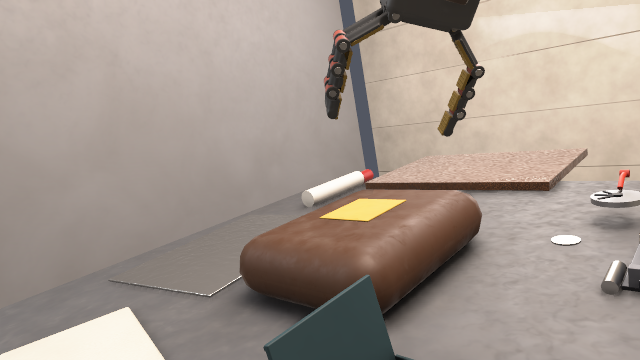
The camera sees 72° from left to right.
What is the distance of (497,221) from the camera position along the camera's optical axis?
122.0 cm

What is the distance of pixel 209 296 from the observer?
104.5cm

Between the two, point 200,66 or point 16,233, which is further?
point 200,66

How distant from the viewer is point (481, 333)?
2.339 feet

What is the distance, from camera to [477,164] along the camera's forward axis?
1.842 m

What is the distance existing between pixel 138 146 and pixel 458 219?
125.2 centimetres

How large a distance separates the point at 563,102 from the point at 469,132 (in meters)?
0.508

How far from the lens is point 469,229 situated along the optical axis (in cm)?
100.7

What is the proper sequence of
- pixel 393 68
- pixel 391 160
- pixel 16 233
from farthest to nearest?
pixel 391 160 > pixel 393 68 > pixel 16 233

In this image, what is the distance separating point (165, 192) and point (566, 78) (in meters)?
1.943

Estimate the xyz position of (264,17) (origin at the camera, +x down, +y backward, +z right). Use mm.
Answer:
(-797, -2169, -272)

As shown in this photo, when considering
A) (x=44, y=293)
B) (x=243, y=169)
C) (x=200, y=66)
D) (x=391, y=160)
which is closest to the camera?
(x=44, y=293)

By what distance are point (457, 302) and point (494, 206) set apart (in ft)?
2.034

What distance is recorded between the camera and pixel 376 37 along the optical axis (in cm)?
279.5

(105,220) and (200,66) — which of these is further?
(200,66)

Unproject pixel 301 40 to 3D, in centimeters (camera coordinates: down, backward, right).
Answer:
(-74.3, -235.7, -9.9)

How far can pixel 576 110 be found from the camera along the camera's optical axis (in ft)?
7.107

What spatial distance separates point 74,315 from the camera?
1.086 meters

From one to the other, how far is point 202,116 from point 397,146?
1.415 metres

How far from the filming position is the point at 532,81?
2264 millimetres

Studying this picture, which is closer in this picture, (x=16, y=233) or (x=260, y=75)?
(x=16, y=233)

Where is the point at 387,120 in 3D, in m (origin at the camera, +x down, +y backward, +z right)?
(-0.389, -2.894, 0.442)

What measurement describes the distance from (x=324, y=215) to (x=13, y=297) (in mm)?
1080
